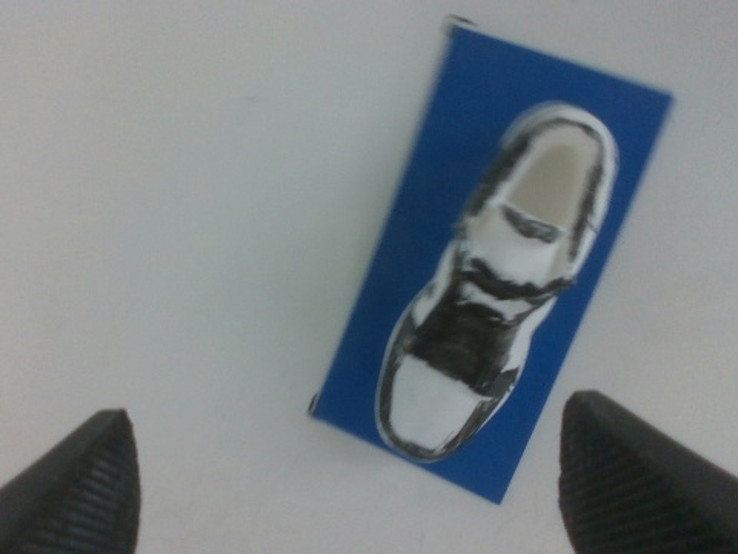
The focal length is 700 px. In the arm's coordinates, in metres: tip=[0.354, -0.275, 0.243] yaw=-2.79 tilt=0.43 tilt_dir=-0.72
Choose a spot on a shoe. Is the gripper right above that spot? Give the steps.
Shoe: pixel (518, 248)
Where the gripper would land: (436, 355)
Offset right in the picture ≈ 0.034 m
Offset up in the picture ≈ 0.042 m
Picture right, in the arm's axes = (cos(yaw), sin(yaw)) = (cos(-2.79), sin(-2.79)) = (-0.939, -0.344)
Picture up, in the arm's axes = (-sin(yaw), cos(yaw)) = (0.344, -0.939)
Move = offset right · picture right + offset up · picture up = 0.034 · (-0.939, -0.344) + 0.042 · (0.344, -0.939) = (-0.017, -0.051) m
New position = tip + move = (0.354, -0.275) + (-0.017, -0.051) = (0.337, -0.326) m
Distance to move = √((-0.017)² + (-0.051)²) = 0.054 m
Lined up (within 0.02 m)? 0.054 ≥ 0.02, so no
